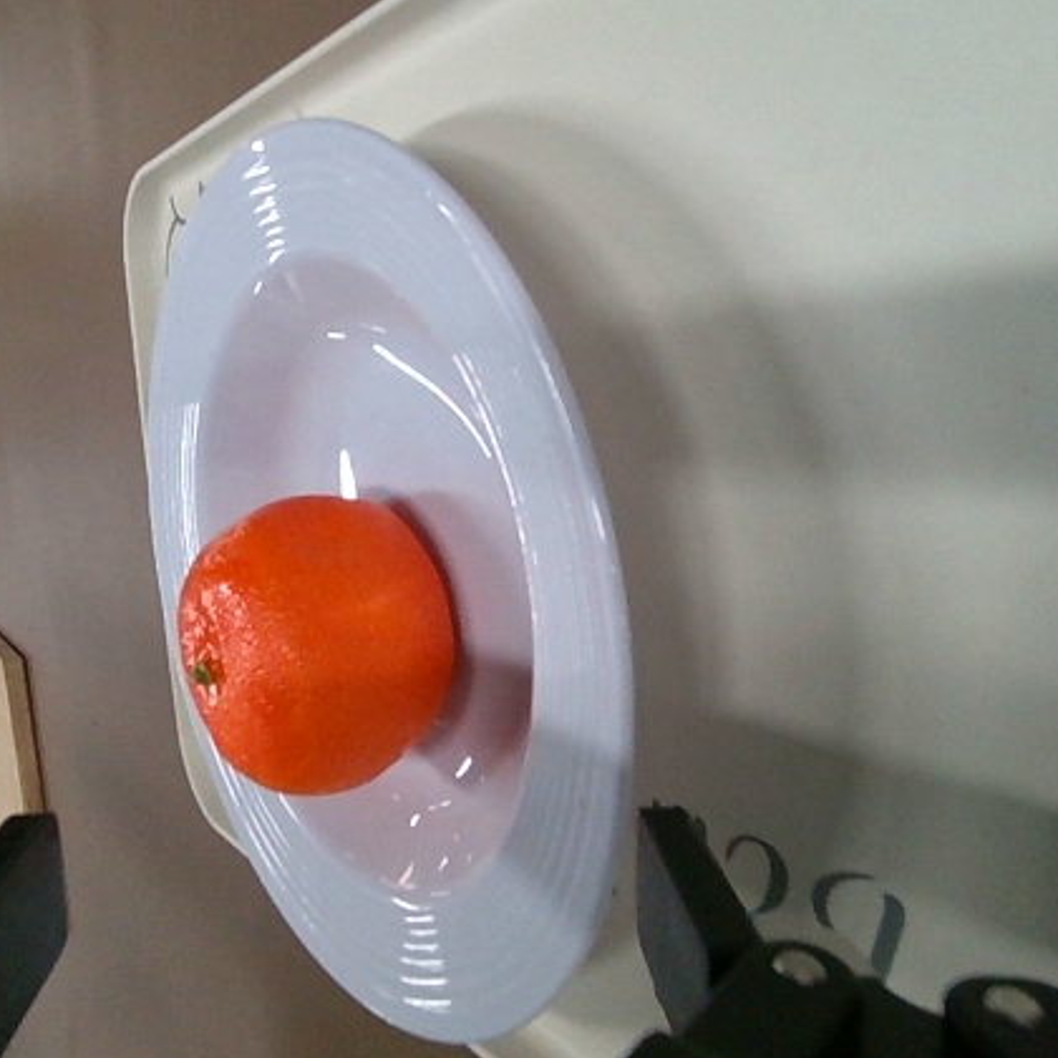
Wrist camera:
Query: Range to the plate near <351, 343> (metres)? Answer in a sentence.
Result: The plate near <351, 343> is at a depth of 0.26 m.
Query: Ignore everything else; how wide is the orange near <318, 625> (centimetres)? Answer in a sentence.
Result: Side to side, the width of the orange near <318, 625> is about 7 cm.
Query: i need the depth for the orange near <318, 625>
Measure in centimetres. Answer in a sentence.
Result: The orange near <318, 625> is at a depth of 22 cm.
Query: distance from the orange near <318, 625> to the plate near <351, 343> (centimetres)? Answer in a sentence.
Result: The distance from the orange near <318, 625> to the plate near <351, 343> is 8 cm.
